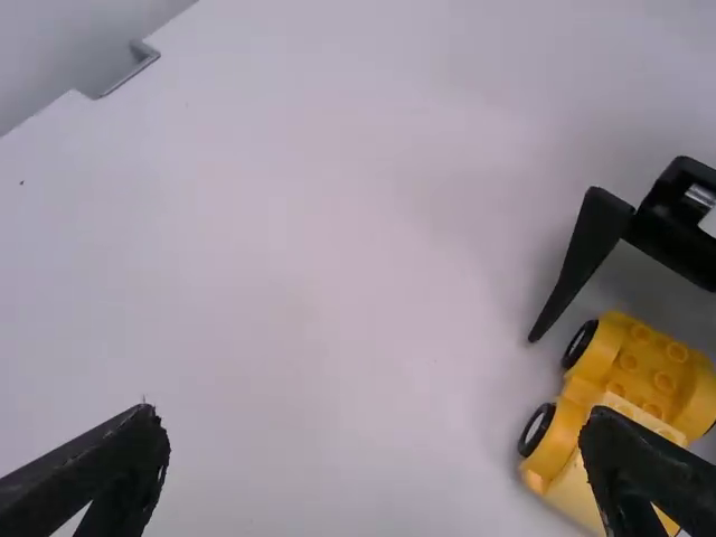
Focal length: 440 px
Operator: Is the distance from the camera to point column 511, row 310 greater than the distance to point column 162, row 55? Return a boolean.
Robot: False
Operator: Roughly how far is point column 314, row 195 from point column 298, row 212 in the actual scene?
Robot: 0.016 meters.
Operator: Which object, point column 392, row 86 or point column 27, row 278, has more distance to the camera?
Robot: Point column 392, row 86.
